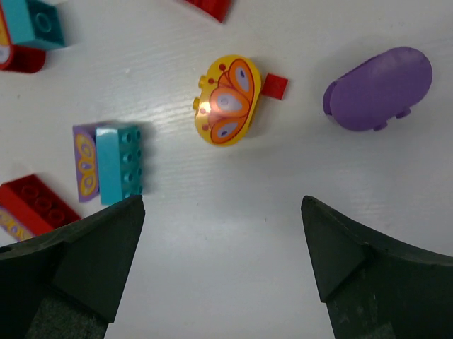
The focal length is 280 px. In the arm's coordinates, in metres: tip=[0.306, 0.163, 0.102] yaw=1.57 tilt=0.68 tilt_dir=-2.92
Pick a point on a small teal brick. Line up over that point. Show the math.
Small teal brick: at (118, 151)
Spot straight below the gripper: (245, 169)
Offset right in the image ≈ -0.092 m
Offset up in the image ≈ 0.018 m
Image right, in the arm's axes = (cos(yaw), sin(yaw)) = (cos(1.57), sin(1.57)) = (0.001, 1.000)
Image up, in the arm's axes = (-sin(yaw), cos(yaw)) = (-1.000, 0.001)
Move = offset right × image right + offset up × image up = -0.092 × (0.001, 1.000) + 0.018 × (-1.000, 0.001) = (-0.018, -0.092) m
Goal = tip + move = (0.306, 0.163) + (-0.018, -0.092) = (0.288, 0.071) m
Length of the move = √((-0.018)² + (-0.092)²) = 0.094 m
Lined up to begin with (within 0.02 m)? 0.094 ≥ 0.02, so no
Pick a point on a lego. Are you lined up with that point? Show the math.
Lego: at (38, 208)
Spot straight below the gripper: (245, 169)
Offset right in the image ≈ -0.178 m
Offset up in the image ≈ -0.035 m
Image right, in the arm's axes = (cos(yaw), sin(yaw)) = (cos(1.57), sin(1.57)) = (0.001, 1.000)
Image up, in the arm's axes = (-sin(yaw), cos(yaw)) = (-1.000, 0.001)
Move = offset right × image right + offset up × image up = -0.178 × (0.001, 1.000) + (-0.035) × (-1.000, 0.001) = (0.035, -0.178) m
Goal = tip + move = (0.306, 0.163) + (0.035, -0.178) = (0.341, -0.015) m
Length of the move = √(0.035² + (-0.178)²) = 0.181 m
Lined up (within 0.02 m)? 0.181 ≥ 0.02, so no
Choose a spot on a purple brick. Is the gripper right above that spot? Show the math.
Purple brick: at (83, 133)
Spot straight below the gripper: (245, 169)
Offset right in the image ≈ -0.119 m
Offset up in the image ≈ 0.031 m
Image right, in the arm's axes = (cos(yaw), sin(yaw)) = (cos(1.57), sin(1.57)) = (0.001, 1.000)
Image up, in the arm's axes = (-sin(yaw), cos(yaw)) = (-1.000, 0.001)
Move = offset right × image right + offset up × image up = -0.119 × (0.001, 1.000) + 0.031 × (-1.000, 0.001) = (-0.031, -0.119) m
Goal = tip + move = (0.306, 0.163) + (-0.031, -0.119) = (0.275, 0.044) m
Length of the move = √((-0.031)² + (-0.119)²) = 0.123 m
Lined up (within 0.02 m)? 0.123 ≥ 0.02, so no
